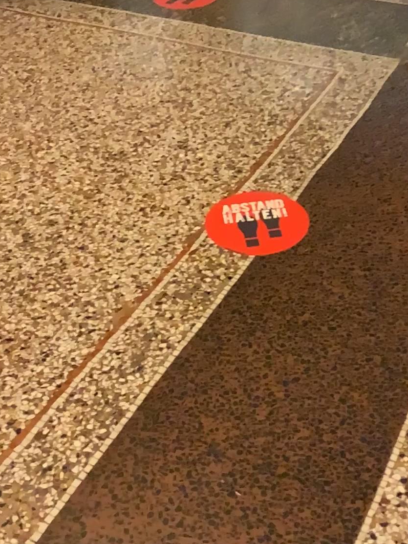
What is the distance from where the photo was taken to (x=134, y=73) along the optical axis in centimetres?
296

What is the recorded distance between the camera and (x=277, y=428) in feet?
5.42

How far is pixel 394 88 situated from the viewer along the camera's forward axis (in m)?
2.74

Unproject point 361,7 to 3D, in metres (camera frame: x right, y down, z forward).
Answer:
(0.69, -1.17, 3.34)

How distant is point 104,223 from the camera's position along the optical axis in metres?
2.24

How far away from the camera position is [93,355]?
6.07ft

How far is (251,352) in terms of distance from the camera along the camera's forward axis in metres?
1.83

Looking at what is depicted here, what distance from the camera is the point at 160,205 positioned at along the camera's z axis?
230 cm

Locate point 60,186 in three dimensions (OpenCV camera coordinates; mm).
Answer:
(-436, -260, 2399)

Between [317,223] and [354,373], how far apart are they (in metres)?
0.57

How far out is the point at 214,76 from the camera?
2897 mm

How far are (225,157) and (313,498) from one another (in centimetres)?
126

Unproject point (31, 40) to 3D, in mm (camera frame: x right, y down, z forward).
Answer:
(-719, -968, 3259)

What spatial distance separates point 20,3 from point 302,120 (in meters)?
1.68

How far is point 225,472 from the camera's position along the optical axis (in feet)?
5.18
